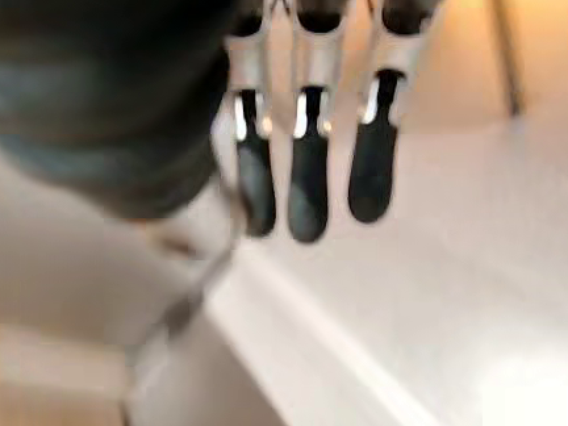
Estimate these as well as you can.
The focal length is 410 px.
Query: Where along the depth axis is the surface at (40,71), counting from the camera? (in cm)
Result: Around 6.6 cm
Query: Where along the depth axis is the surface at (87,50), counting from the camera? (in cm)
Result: Around 6.5 cm
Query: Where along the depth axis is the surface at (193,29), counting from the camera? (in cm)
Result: Around 7.1 cm
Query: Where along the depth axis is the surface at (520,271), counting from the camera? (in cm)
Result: Around 64.1 cm
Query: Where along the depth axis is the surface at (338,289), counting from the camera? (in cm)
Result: Around 80.0 cm
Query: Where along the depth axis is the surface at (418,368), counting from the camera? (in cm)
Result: Around 66.9 cm
